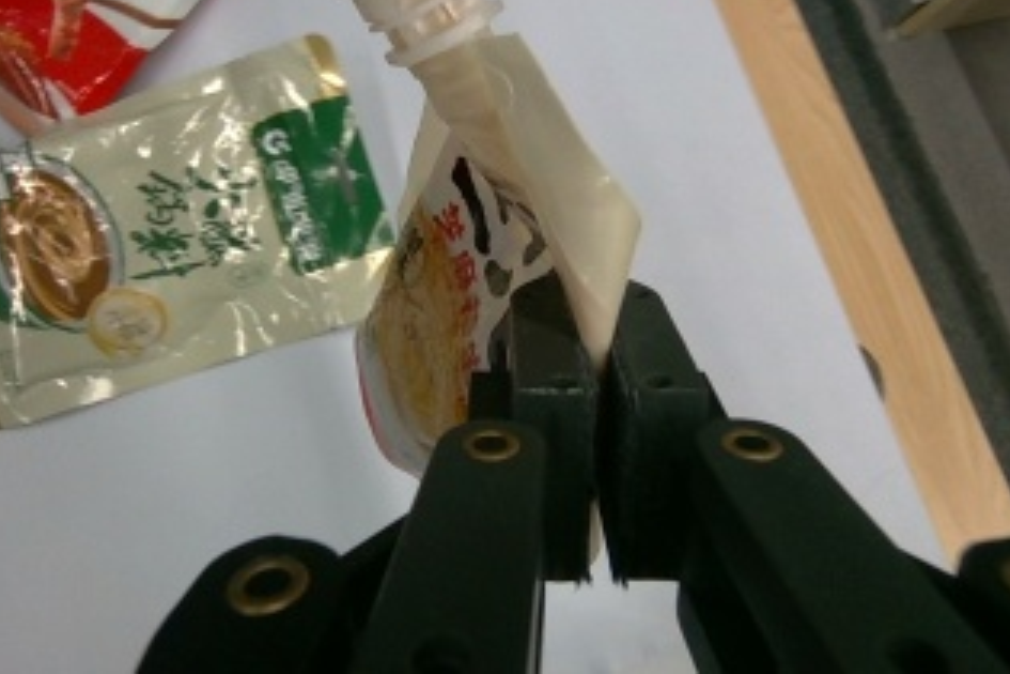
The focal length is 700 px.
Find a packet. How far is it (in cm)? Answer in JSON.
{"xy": [161, 242], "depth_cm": 29.4}
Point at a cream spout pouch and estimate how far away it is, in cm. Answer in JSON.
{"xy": [517, 207], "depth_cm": 9.5}
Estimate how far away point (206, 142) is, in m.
0.31
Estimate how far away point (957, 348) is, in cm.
124.4
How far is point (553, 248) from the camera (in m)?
0.09
